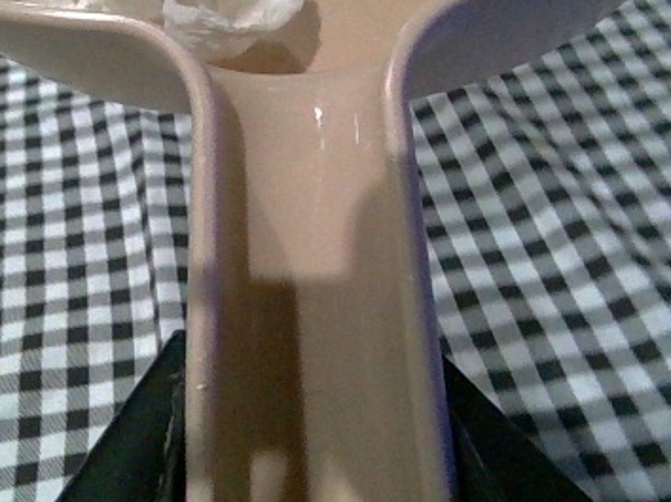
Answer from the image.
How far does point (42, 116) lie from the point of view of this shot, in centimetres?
45.0 centimetres

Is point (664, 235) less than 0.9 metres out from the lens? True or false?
true

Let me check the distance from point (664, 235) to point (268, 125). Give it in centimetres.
32.3 centimetres

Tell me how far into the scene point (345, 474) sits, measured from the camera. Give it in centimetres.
8.9 centimetres

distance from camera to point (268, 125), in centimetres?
11.0 centimetres

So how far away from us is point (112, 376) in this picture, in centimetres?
33.6 centimetres

